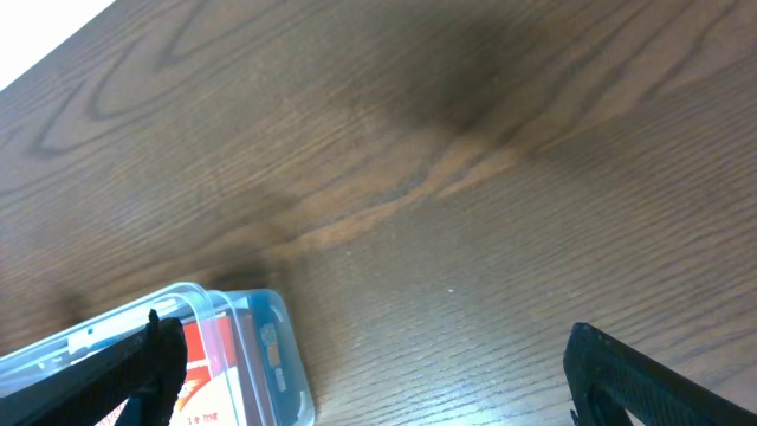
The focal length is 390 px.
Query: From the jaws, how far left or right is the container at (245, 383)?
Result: left 85 millimeters
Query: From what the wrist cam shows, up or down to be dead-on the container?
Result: down
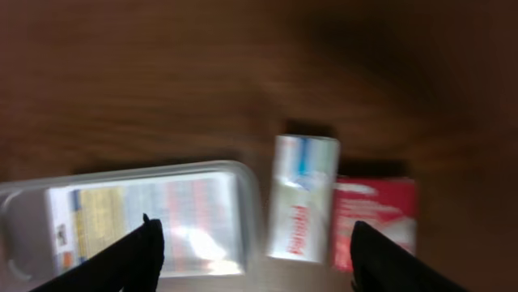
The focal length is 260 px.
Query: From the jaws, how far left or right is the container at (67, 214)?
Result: left 194 millimeters
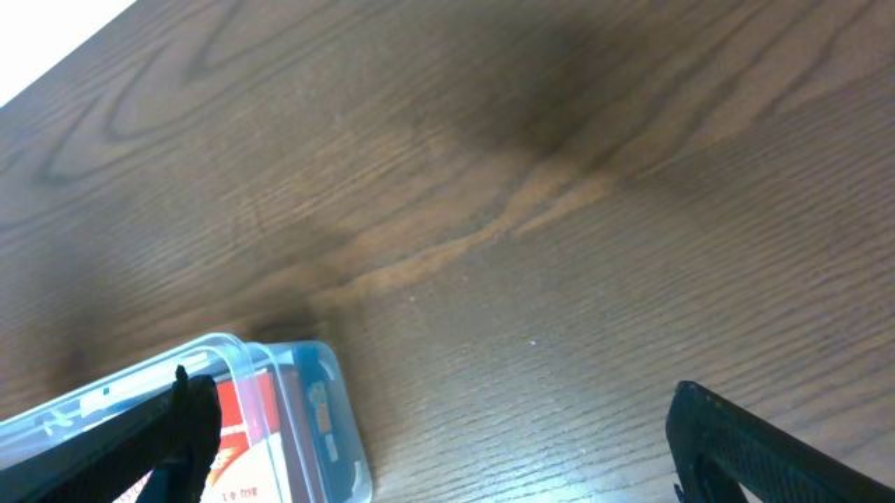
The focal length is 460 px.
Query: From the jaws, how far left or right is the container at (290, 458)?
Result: left 84 millimeters
